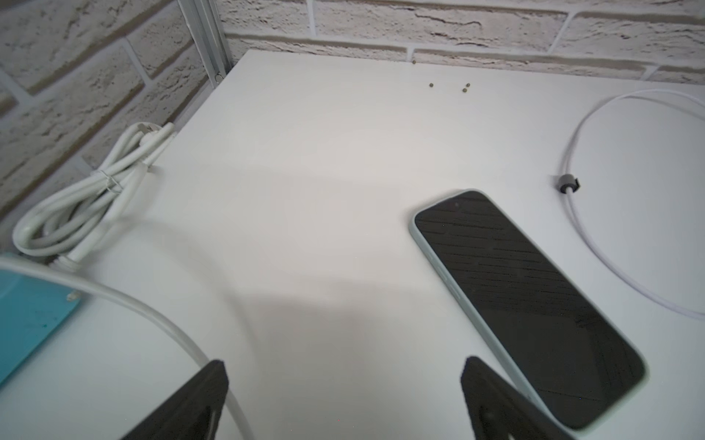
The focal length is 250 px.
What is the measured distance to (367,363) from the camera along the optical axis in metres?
0.14

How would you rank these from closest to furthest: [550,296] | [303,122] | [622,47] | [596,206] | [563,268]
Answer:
[550,296]
[563,268]
[596,206]
[303,122]
[622,47]

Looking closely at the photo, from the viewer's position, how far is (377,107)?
297 millimetres

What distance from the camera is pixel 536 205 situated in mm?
211

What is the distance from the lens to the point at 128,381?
141 millimetres

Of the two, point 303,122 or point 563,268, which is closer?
point 563,268

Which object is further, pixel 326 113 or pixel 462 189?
pixel 326 113

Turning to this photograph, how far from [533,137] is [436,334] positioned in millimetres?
237

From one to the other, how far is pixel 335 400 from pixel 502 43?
17.28 inches

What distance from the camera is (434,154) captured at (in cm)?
24.8

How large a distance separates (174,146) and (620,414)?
39.6 cm

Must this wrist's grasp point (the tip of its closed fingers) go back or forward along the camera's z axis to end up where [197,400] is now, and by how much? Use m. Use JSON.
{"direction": "back", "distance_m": 0.021}

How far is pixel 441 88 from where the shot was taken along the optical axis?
32.4 centimetres

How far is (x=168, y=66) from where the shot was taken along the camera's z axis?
312 mm

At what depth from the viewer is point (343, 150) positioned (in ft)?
0.83

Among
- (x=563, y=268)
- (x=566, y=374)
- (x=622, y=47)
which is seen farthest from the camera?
(x=622, y=47)

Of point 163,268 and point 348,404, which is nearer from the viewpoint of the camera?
point 348,404

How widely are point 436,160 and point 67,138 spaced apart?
0.34 meters

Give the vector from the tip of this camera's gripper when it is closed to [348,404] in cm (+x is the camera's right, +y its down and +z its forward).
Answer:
(0.0, 4.1, 4.0)

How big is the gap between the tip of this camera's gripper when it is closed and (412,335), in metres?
0.07

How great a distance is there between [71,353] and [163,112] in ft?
0.89

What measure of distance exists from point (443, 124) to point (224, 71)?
0.34 m

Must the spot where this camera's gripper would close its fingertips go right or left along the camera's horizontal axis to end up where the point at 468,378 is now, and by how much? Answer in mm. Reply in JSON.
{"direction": "right", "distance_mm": 44}

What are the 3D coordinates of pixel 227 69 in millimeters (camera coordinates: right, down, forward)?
(-190, -231, 390)

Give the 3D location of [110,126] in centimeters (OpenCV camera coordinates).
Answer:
(-24.4, -9.6, 25.4)

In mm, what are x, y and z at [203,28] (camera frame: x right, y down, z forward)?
(-204, -262, 348)

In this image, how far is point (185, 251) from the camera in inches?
7.36
